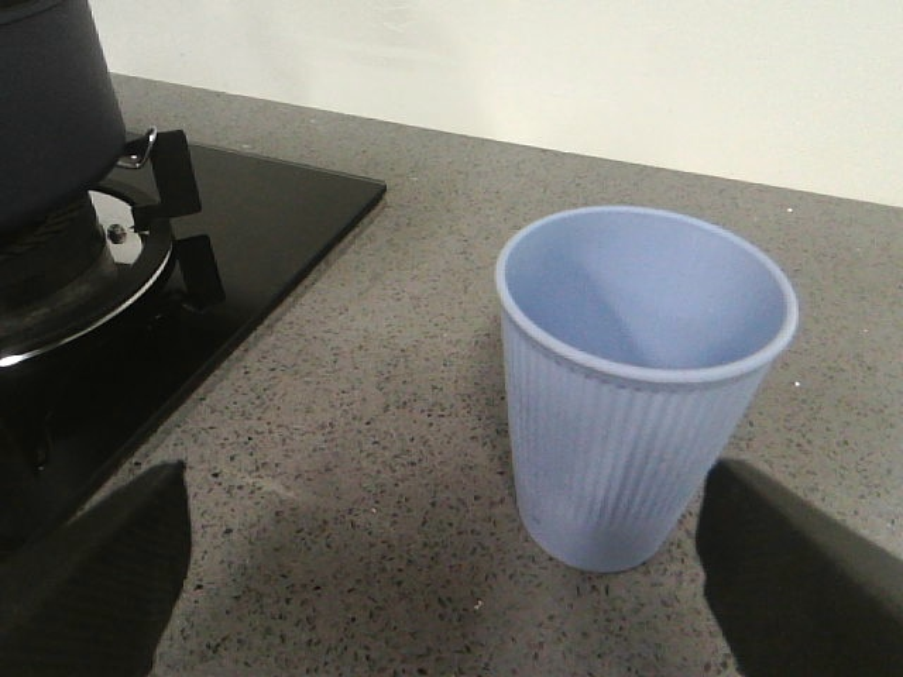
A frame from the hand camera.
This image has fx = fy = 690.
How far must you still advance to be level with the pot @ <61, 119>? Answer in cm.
The pot @ <61, 119> lies ahead of the gripper tips, along the gripper axis, by 20.6 cm.
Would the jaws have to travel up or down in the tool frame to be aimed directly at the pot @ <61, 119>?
To aim directly at the pot @ <61, 119>, the end effector must shift, in its own frame, up.
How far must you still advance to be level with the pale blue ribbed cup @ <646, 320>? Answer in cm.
The pale blue ribbed cup @ <646, 320> lies ahead of the gripper tips, along the gripper axis, by 12.4 cm.
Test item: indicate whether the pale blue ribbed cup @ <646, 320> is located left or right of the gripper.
To reach the pale blue ribbed cup @ <646, 320>, the hand has to go right.
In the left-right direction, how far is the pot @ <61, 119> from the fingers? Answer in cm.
The arm's lateral step to align the jaws with the pot @ <61, 119> is 16.2 cm to the left.
